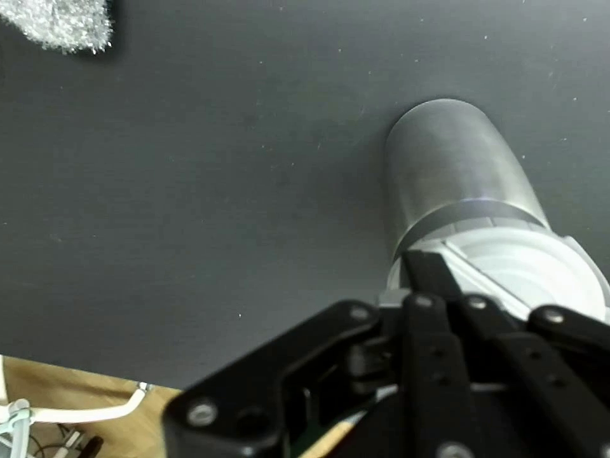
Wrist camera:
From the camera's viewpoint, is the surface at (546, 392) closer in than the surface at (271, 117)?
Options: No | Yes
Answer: Yes
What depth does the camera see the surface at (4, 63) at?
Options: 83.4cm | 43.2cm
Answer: 43.2cm
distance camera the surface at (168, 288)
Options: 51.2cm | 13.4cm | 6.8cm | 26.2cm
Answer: 51.2cm
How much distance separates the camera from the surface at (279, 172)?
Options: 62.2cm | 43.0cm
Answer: 43.0cm
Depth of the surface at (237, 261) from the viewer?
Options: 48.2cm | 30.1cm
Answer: 48.2cm
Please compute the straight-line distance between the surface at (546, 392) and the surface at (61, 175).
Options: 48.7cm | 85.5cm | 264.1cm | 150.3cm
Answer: 48.7cm
